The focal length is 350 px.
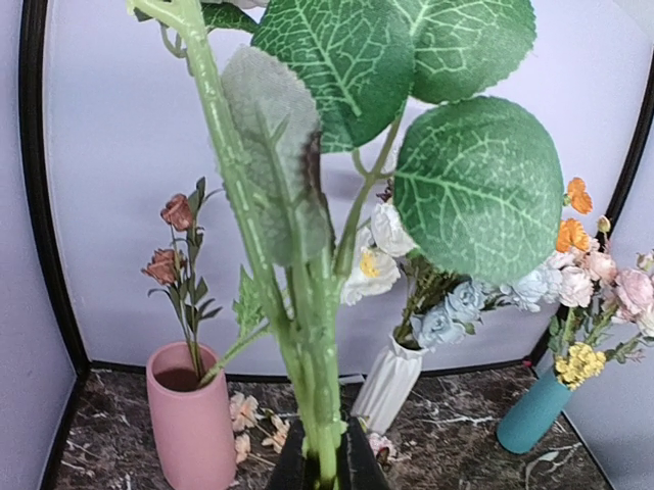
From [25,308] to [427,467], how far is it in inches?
30.18

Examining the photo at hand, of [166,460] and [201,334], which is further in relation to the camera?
[201,334]

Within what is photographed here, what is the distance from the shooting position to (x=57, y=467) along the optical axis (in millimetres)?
392

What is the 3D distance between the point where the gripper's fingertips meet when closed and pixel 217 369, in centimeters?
29.9

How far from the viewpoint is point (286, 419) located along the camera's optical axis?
61.3cm

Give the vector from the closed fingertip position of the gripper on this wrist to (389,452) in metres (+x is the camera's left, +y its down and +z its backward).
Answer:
(-0.119, 0.296, -0.424)

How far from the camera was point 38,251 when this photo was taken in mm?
468

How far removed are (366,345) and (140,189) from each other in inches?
20.80

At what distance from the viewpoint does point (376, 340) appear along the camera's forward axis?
0.713 m

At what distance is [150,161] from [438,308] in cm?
46.1

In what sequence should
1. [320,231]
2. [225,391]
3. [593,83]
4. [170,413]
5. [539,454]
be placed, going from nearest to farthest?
[320,231] < [170,413] < [225,391] < [593,83] < [539,454]

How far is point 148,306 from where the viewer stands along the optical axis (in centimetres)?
58.9

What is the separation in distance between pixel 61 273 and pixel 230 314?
13.06 inches

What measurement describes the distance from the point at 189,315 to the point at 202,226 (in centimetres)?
20.1

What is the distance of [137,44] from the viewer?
1.260 feet

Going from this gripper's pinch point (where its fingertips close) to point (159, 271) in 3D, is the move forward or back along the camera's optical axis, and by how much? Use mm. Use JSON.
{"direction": "forward", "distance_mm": 265}

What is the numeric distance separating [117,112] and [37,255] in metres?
0.288

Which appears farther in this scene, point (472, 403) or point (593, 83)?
point (472, 403)

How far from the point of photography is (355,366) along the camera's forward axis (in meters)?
0.743

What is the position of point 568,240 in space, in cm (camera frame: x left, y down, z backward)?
(-33.1, -0.8, -38.3)

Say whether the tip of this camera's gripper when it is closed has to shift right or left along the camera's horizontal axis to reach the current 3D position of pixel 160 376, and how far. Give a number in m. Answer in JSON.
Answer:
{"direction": "left", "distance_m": 0.190}

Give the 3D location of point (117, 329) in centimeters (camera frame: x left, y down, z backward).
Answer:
(39.9, 16.5, -60.3)

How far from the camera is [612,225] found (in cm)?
66.7

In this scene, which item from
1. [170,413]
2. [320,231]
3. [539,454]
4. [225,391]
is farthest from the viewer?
[539,454]

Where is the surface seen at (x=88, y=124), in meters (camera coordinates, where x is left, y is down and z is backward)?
(0.342, -0.182, -0.422)

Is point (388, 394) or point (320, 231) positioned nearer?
point (320, 231)

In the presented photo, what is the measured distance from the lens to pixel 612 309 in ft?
1.459
